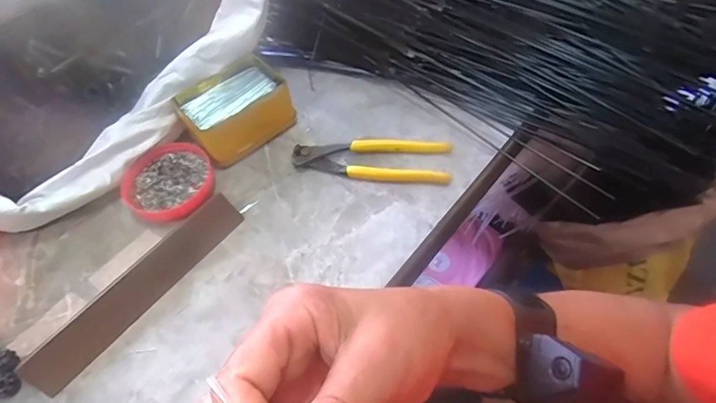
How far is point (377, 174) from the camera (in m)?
0.480
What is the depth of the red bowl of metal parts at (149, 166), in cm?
48.7
